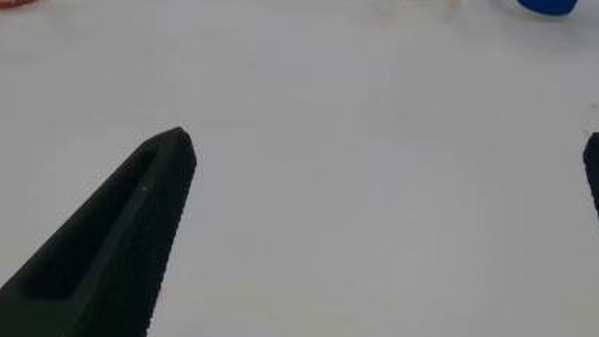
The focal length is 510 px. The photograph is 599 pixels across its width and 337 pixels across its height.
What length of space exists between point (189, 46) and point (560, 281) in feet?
1.069

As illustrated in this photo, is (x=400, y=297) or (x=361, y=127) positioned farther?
(x=361, y=127)

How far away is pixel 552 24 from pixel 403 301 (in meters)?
0.365

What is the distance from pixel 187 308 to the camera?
25.0 centimetres

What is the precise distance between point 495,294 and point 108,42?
0.349 metres

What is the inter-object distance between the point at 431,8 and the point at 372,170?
249mm

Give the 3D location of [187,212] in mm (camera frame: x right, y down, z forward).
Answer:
(-62, 25, 294)

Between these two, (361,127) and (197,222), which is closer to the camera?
(197,222)

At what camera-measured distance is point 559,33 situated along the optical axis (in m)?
0.462

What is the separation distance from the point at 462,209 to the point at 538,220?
0.047m

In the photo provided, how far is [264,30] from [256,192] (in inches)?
7.64

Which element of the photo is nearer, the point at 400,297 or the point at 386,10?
the point at 400,297

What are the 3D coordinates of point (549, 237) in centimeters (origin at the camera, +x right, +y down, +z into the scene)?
(14.7, 4.1, 28.2)

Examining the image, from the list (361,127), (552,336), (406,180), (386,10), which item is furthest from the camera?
(386,10)

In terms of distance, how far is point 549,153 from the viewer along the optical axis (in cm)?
33.6

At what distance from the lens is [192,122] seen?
353 mm

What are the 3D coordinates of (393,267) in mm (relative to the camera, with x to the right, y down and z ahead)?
(51, 53, 268)

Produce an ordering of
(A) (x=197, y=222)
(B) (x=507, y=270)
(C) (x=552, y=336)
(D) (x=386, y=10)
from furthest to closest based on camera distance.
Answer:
(D) (x=386, y=10) → (A) (x=197, y=222) → (B) (x=507, y=270) → (C) (x=552, y=336)

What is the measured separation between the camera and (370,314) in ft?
0.811

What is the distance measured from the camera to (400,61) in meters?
0.417

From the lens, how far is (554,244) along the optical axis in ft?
0.914

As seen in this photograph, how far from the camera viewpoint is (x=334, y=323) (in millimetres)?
243

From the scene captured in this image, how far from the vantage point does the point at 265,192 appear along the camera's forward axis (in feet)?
1.005
